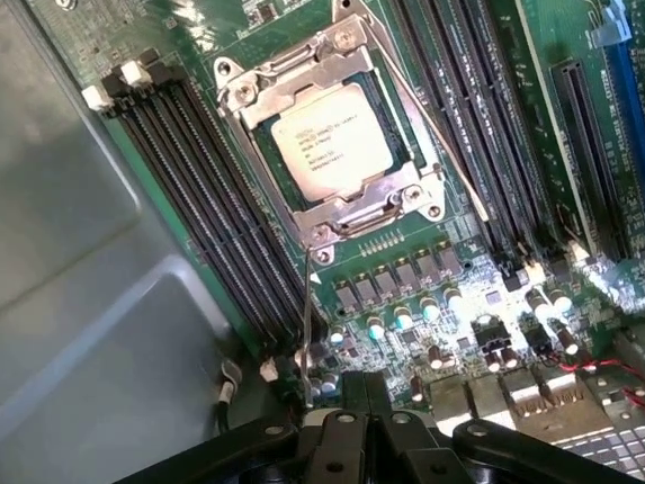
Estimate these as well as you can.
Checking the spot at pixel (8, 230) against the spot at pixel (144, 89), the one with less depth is the spot at pixel (8, 230).
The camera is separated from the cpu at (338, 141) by 186 mm.
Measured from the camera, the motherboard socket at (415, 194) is 194 mm away.
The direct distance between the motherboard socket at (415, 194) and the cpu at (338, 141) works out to 41 mm.
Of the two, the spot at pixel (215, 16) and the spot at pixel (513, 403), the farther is the spot at pixel (513, 403).
